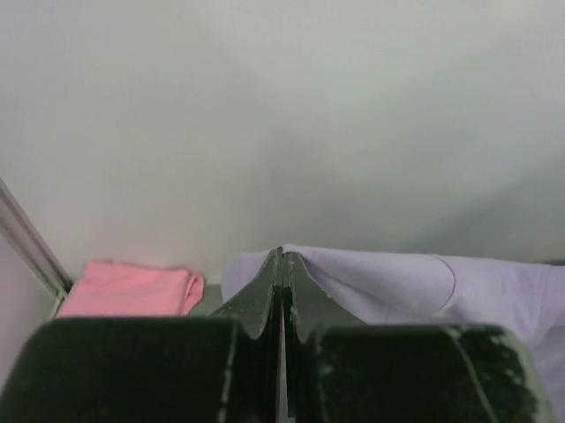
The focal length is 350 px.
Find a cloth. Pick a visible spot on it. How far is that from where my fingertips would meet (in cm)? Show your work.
Where the fingertips would meet: pixel (283, 255), depth ≈ 14.9 cm
Cloth: pixel (112, 288), depth ≈ 63.2 cm
Ahead = object depth - fingertip depth = 63.2 - 14.9 = 48.3 cm
Right of the fingertips ≈ -32.0 cm
Down from the fingertips ≈ 12.2 cm
Total distance = sqrt(ahead^2 + right^2 + down^2) = sqrt(48.3^2 + (-32.0)^2 + 12.2^2) = 59.2 cm
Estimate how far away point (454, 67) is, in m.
0.402
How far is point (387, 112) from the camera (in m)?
0.443
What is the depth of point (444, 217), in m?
0.604
